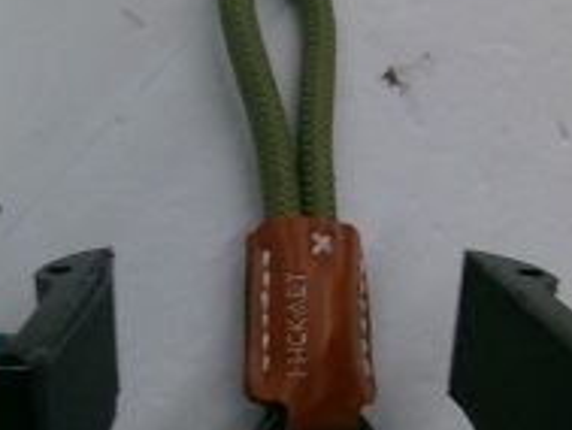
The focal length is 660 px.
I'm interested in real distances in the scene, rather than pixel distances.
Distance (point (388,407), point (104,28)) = 3.8in
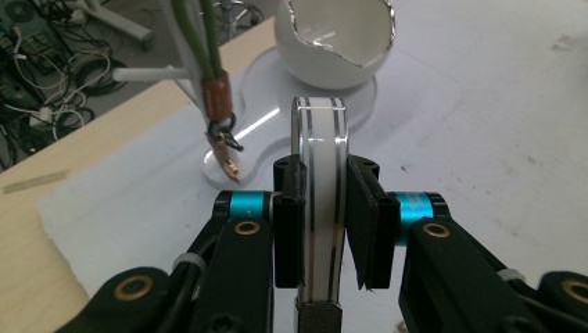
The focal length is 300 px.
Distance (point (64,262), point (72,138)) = 6.4in
